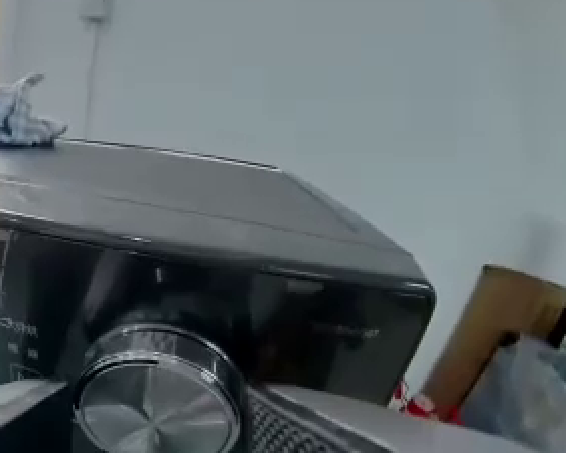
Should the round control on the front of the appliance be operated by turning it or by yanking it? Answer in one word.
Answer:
Turning
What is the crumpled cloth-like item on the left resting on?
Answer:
It is resting on the flat top of a dark appliance.
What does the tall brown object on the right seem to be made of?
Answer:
It seems to be made of cardboard.
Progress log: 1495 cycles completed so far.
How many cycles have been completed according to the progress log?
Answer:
1495 cycles
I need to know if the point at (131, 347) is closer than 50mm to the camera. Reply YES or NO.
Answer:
NO
